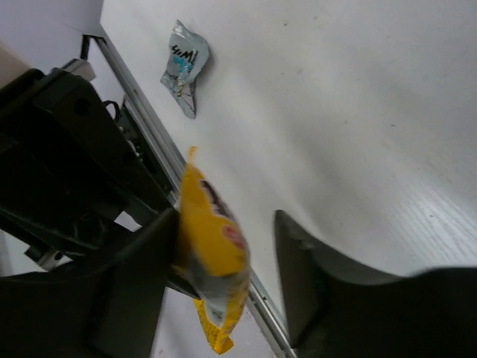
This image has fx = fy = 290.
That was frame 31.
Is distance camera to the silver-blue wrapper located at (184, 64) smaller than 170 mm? No.
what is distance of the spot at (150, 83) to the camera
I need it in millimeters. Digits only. 466
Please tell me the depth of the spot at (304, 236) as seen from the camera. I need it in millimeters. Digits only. 105
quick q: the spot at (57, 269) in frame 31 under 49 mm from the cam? No.
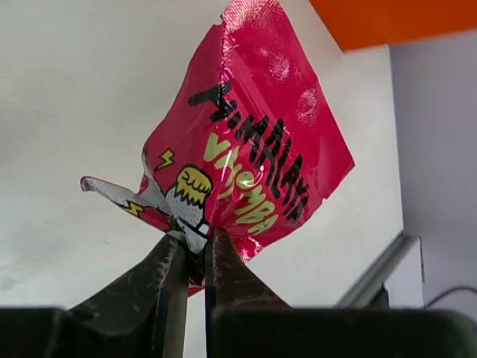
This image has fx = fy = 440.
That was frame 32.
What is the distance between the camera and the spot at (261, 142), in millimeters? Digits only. 135
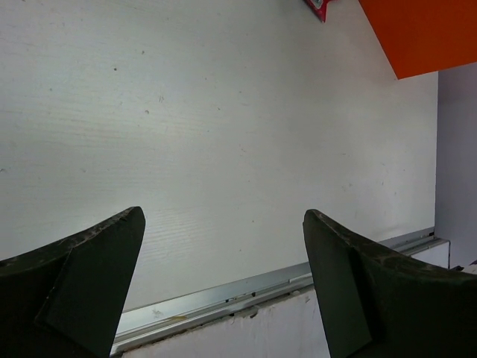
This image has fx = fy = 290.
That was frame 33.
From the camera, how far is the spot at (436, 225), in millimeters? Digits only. 713
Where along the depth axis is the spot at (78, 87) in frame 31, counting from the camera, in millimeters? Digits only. 122
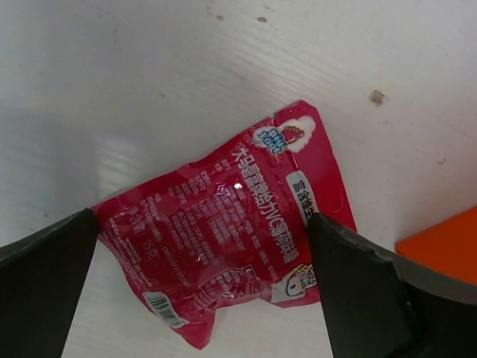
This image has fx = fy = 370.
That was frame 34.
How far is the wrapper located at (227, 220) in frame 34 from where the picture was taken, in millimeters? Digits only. 139
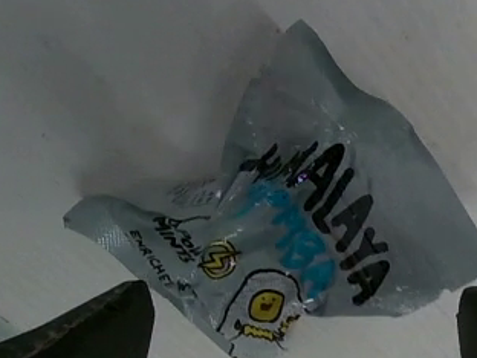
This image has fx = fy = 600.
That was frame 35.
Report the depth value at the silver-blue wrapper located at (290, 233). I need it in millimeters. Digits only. 169
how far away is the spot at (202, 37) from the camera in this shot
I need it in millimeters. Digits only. 160
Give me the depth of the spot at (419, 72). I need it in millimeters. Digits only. 153
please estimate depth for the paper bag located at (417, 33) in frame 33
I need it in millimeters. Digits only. 460
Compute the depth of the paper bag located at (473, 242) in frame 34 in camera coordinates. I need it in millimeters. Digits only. 160
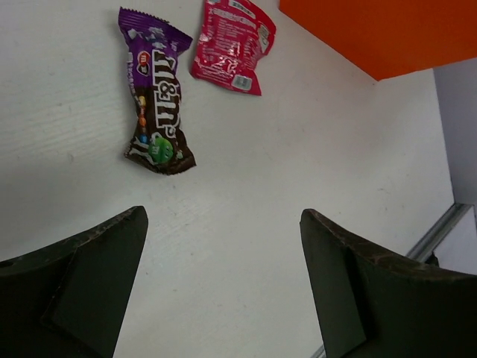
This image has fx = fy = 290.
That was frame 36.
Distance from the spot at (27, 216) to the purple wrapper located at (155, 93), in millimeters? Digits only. 133
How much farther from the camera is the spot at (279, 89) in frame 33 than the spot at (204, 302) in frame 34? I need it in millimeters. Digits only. 223
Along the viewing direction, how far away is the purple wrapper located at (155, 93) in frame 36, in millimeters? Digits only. 232
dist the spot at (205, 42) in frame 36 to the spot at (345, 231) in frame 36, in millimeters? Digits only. 236
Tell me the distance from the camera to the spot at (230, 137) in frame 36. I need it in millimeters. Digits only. 306
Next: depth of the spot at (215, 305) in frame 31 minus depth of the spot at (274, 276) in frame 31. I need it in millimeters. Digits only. -184
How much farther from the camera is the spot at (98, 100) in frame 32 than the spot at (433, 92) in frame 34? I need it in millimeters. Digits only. 119
